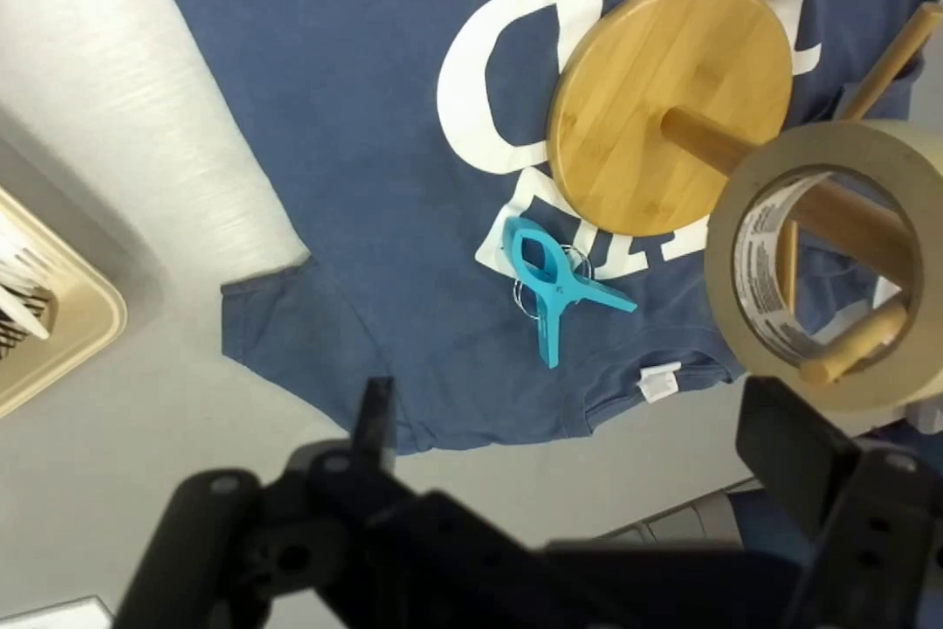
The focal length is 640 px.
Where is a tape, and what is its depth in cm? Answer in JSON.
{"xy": [925, 171], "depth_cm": 20.3}
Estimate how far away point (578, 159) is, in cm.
40.6
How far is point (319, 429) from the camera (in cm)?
51.2
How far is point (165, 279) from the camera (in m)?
0.416
